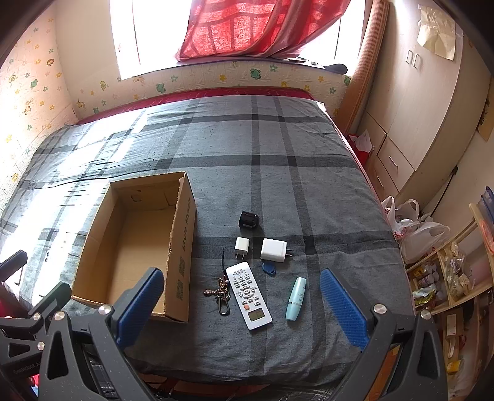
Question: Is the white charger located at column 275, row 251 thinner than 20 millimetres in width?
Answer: No

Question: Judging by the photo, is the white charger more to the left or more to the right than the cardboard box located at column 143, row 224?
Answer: Right

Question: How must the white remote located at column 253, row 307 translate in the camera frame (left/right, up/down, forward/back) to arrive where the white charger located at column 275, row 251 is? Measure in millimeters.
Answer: Right by 47 millimetres, then up by 96 millimetres, then forward by 58 millimetres

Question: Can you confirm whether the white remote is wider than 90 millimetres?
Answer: No

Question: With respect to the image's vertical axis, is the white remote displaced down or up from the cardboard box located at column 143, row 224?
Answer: Down

